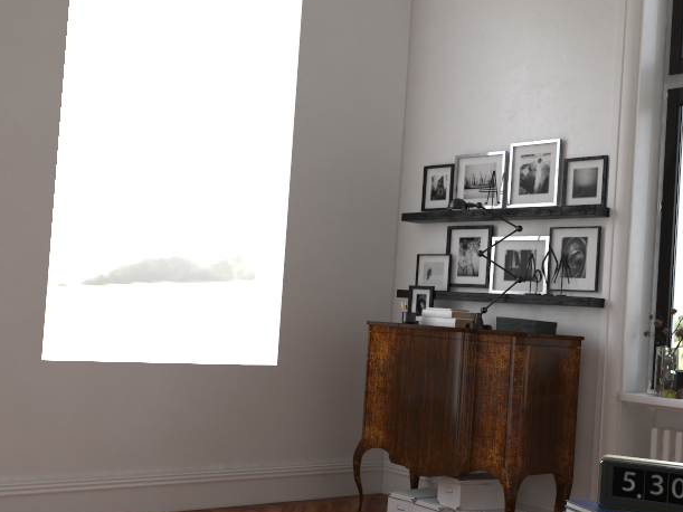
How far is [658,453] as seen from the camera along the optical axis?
18.6ft

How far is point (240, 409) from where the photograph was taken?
615 cm

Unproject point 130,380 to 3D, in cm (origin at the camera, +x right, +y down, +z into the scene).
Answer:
(-121, 72, 561)

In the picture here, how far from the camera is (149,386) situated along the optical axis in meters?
5.70

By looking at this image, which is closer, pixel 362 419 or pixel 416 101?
pixel 362 419

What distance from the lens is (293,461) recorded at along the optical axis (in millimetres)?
6437

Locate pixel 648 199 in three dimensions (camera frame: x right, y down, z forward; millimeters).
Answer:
(1779, -326, 5876)

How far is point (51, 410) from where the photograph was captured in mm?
5282

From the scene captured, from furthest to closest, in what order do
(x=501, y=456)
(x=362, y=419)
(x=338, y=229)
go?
(x=338, y=229), (x=362, y=419), (x=501, y=456)

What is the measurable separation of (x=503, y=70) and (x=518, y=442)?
2.46 meters

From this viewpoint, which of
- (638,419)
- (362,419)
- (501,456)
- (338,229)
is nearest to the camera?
(501,456)

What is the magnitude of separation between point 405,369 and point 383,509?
105 centimetres

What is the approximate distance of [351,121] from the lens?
267 inches

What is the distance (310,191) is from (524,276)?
4.87ft

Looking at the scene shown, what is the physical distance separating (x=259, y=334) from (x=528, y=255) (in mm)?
1791

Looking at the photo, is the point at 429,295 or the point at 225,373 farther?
the point at 429,295

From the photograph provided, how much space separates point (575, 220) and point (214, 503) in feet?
9.08

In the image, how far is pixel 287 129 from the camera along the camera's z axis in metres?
6.47

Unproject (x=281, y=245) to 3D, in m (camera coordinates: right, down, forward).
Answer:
(-0.39, -0.07, 6.42)

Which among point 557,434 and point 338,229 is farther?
point 338,229

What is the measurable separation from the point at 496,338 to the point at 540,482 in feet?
3.52

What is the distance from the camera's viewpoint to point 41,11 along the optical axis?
5244 mm

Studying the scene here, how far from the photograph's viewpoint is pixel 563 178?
19.8 ft
